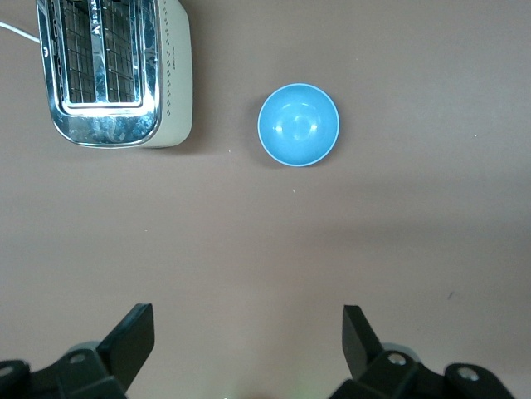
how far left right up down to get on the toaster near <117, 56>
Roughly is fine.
19 cm to the left, 24 cm up
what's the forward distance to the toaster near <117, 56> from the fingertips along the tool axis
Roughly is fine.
29 cm
